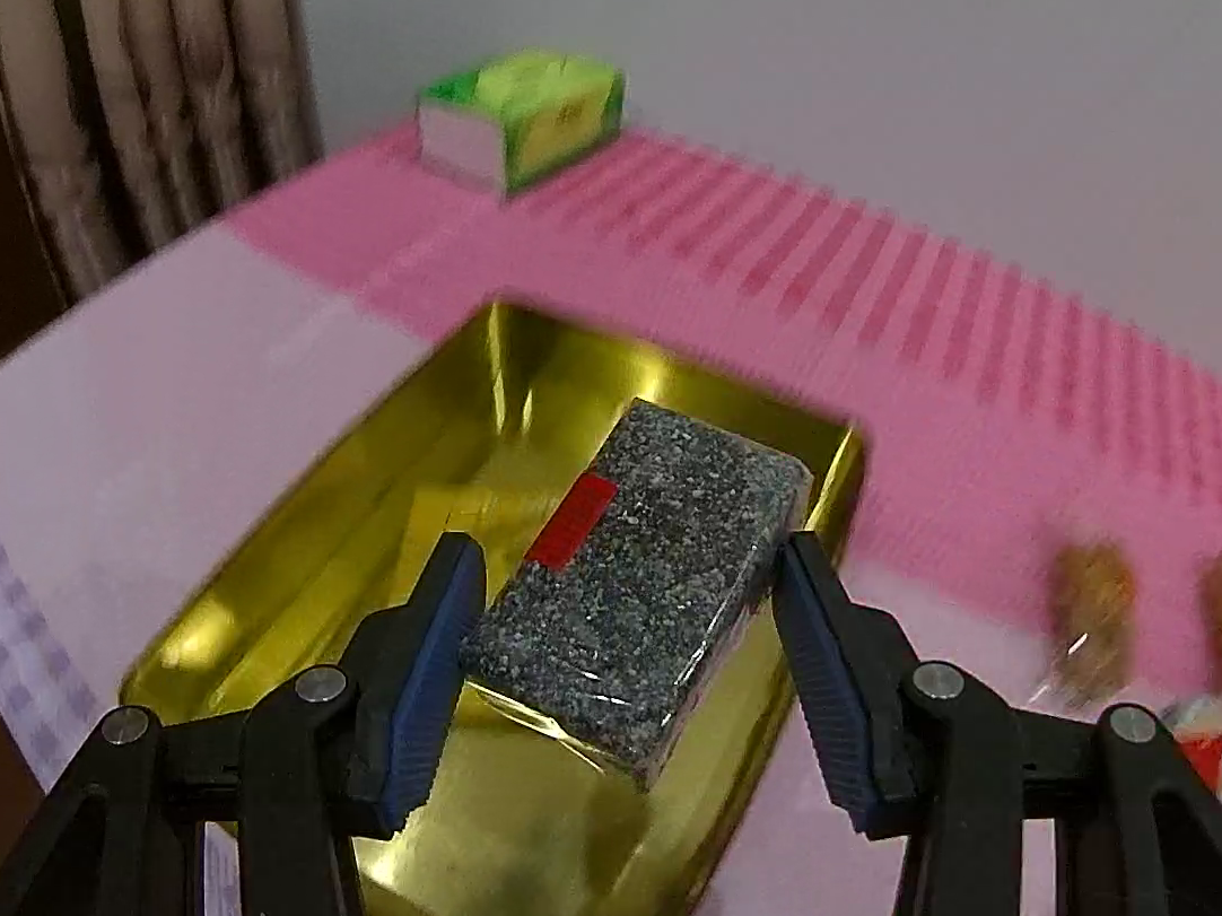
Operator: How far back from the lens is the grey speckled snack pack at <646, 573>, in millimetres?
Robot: roughly 106 mm
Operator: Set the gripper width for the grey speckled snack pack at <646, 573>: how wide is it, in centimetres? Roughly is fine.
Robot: roughly 4 cm
